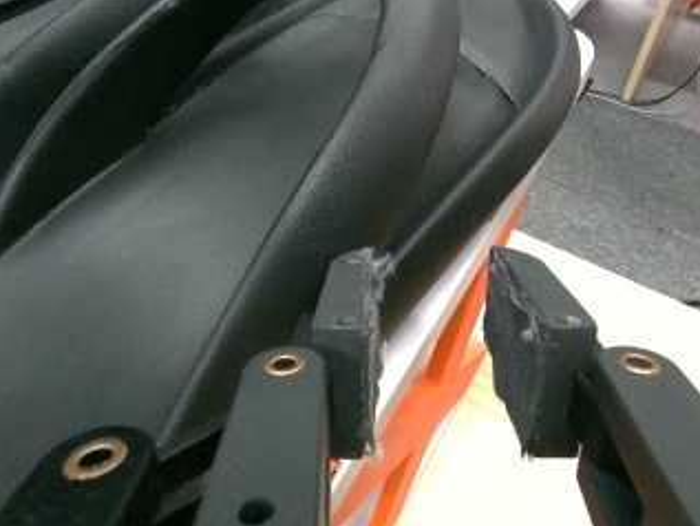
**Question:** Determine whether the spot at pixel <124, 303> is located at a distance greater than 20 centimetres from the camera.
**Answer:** No.

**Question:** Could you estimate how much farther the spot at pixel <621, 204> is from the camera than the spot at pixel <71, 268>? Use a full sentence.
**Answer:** The spot at pixel <621, 204> is more remote from the camera than the spot at pixel <71, 268> by 98.4 centimetres.

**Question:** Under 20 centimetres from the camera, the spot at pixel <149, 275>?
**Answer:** Yes.

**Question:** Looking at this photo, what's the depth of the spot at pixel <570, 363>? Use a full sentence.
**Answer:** The spot at pixel <570, 363> lies at roughly 7.1 centimetres from the camera.

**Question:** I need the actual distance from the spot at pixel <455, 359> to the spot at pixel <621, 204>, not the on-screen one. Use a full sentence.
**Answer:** A string stretched from the spot at pixel <455, 359> to the spot at pixel <621, 204> would measure 115.1 centimetres.

